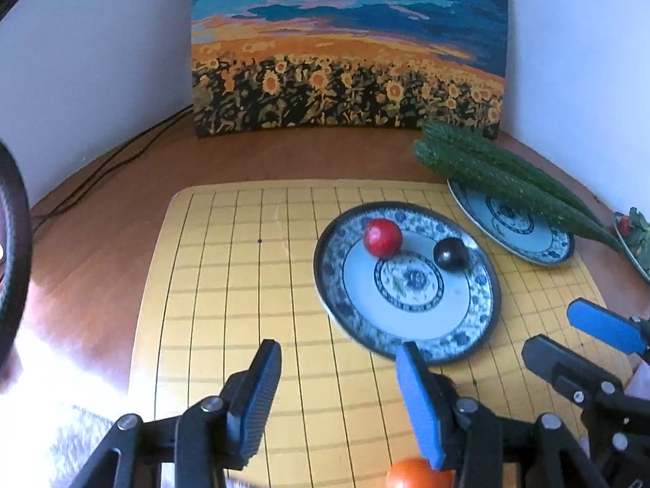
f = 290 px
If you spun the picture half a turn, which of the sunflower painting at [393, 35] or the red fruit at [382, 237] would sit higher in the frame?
The red fruit
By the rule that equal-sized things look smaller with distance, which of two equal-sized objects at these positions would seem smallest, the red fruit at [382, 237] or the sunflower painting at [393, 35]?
The sunflower painting
